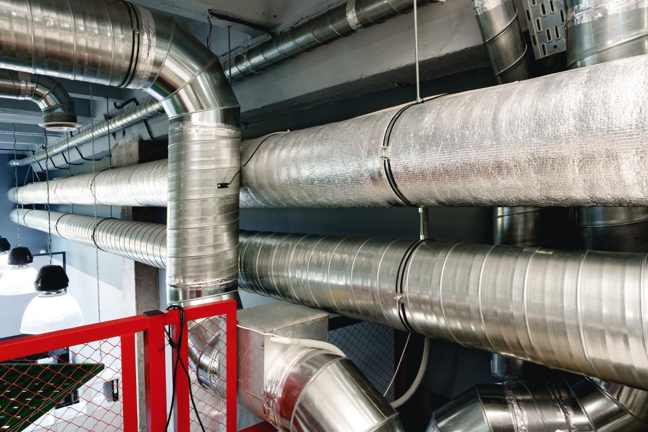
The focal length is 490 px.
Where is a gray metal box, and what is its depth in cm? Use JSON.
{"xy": [268, 350], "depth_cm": 217.3}
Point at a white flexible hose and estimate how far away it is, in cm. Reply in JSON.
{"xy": [308, 344], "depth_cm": 216.3}
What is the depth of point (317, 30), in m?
2.737
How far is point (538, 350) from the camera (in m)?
1.874
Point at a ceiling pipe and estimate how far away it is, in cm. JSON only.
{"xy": [97, 131], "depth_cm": 513.9}
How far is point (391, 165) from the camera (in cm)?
208.1
